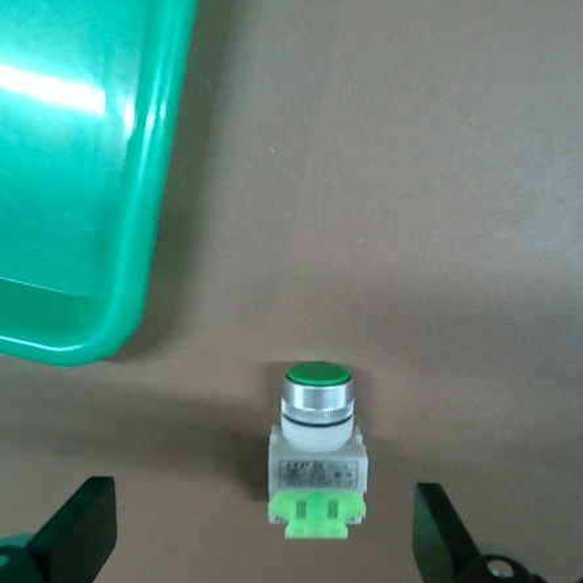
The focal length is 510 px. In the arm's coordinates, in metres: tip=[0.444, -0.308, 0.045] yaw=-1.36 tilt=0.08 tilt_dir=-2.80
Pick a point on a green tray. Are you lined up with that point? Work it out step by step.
Green tray: pixel (152, 195)
Where the gripper would land: (268, 481)
Error right in the image: about -0.034 m
Error up in the image: about 0.102 m
Image right, in the arm's axes = (cos(yaw), sin(yaw)) = (cos(-1.36), sin(-1.36)) = (0.209, -0.978)
Image up, in the arm's axes = (-sin(yaw), cos(yaw)) = (0.978, 0.209)
Move = error right * image right + error up * image up = -0.034 * (0.209, -0.978) + 0.102 * (0.978, 0.209) = (0.093, 0.055) m
Target = tip + move = (0.444, -0.308) + (0.093, 0.055) = (0.537, -0.253) m
Length of the move = sqrt(0.093^2 + 0.055^2) = 0.108 m
Lined up (within 0.02 m)? 0.108 >= 0.02, so no
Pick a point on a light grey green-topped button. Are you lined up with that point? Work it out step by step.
Light grey green-topped button: pixel (317, 446)
Where the gripper would land: (268, 481)
Error right in the image: about 0.018 m
Error up in the image: about 0.013 m
Image right, in the arm's axes = (cos(yaw), sin(yaw)) = (cos(-1.36), sin(-1.36)) = (0.209, -0.978)
Image up, in the arm's axes = (-sin(yaw), cos(yaw)) = (0.978, 0.209)
Move = error right * image right + error up * image up = 0.018 * (0.209, -0.978) + 0.013 * (0.978, 0.209) = (0.016, -0.015) m
Target = tip + move = (0.444, -0.308) + (0.016, -0.015) = (0.460, -0.323) m
Length of the move = sqrt(0.016^2 + (-0.015)^2) = 0.022 m
Lined up (within 0.02 m)? 0.022 >= 0.02, so no
